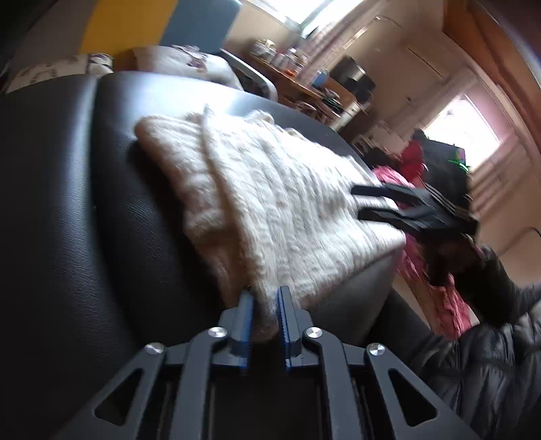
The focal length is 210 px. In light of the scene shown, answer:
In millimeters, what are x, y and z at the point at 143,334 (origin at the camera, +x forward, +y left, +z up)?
(100, 74, -60)

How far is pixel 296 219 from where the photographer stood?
0.566ft

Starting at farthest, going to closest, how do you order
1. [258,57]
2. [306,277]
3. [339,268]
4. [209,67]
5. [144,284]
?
[258,57] > [209,67] > [339,268] > [306,277] > [144,284]

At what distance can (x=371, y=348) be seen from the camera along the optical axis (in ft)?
0.21

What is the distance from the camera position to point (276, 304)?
11.2cm

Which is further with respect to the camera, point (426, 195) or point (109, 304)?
point (426, 195)

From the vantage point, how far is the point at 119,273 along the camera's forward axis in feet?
0.36

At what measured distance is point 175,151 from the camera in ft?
0.45

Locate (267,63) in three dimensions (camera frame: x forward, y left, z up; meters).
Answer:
(1.066, -0.007, 1.194)

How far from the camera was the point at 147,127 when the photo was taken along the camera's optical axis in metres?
0.14

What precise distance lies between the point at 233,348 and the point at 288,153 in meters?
0.20

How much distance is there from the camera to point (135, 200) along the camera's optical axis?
14.1 centimetres

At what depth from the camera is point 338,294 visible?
0.705ft

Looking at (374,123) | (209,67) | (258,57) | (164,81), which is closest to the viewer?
(164,81)

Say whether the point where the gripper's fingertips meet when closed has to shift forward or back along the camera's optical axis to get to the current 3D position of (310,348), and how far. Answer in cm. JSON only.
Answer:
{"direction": "back", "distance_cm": 5.8}

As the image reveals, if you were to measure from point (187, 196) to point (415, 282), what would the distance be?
133.2 cm

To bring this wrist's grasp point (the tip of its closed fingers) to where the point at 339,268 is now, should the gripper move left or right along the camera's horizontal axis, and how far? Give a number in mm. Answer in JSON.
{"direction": "right", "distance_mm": 66}

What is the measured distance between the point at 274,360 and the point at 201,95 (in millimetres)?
407

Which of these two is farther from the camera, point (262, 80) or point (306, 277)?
point (262, 80)

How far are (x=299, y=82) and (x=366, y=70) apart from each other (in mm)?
1634

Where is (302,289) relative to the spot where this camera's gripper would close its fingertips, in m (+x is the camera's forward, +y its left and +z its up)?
(0.011, -0.026, -0.003)

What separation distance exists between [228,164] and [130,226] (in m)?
0.09

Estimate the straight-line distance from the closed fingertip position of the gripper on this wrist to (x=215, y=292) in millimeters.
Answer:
39

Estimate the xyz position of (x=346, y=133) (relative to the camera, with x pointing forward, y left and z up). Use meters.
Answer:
(2.510, -1.122, 1.447)

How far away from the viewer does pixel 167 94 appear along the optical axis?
0.25 m

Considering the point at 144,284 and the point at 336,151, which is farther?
the point at 336,151

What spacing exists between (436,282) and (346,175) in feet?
0.75
